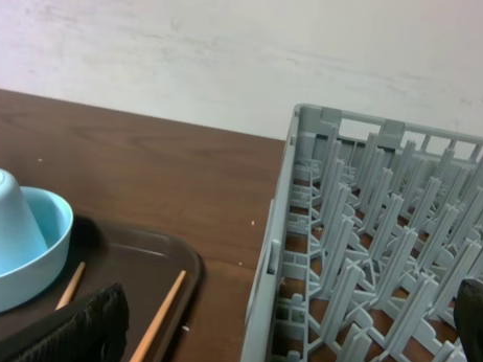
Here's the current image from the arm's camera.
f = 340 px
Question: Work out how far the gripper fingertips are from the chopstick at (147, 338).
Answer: The chopstick at (147, 338) is 19.8 cm away.

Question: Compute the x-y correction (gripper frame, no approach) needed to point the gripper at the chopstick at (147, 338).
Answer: Go 10.0 cm to the left and 13.3 cm down.

